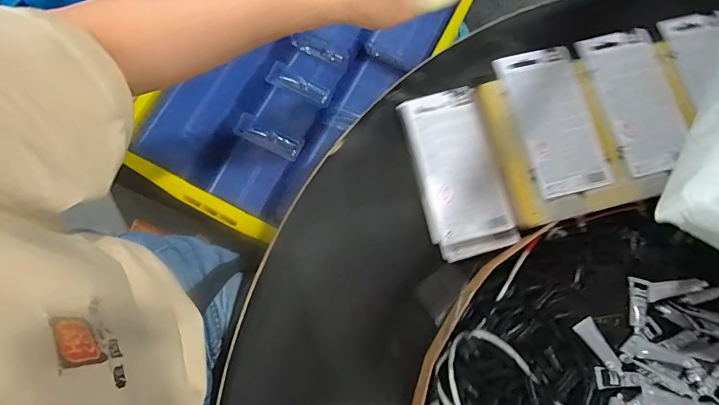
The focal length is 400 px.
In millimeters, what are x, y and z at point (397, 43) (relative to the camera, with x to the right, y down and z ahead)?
(66, -274, 691)

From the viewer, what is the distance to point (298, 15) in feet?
1.037

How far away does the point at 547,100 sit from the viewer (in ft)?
1.447

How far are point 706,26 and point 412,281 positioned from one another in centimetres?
45.8

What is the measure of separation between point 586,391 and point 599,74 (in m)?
0.341

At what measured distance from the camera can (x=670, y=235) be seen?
0.445 metres

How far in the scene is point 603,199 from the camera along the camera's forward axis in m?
0.423

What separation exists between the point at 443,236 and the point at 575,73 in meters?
0.238

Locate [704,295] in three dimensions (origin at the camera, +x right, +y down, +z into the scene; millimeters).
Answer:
(372, 101, 433)

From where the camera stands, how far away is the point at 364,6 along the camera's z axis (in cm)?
31.5

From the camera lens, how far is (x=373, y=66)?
71.2 cm

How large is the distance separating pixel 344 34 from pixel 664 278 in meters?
0.571

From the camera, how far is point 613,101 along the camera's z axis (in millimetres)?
447

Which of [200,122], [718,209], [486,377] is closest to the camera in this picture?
[718,209]

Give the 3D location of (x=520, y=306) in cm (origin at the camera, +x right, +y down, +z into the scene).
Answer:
(17.1, 11.0, 42.5)

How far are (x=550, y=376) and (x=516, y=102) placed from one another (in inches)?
11.32

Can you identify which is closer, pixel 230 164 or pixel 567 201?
pixel 567 201

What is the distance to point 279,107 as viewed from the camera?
27.58 inches

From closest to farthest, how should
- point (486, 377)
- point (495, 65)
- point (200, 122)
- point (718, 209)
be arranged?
point (718, 209), point (486, 377), point (495, 65), point (200, 122)

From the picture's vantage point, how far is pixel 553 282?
0.436m

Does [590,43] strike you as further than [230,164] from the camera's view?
No

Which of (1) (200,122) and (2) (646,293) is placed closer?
(2) (646,293)

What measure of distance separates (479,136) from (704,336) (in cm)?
31.4
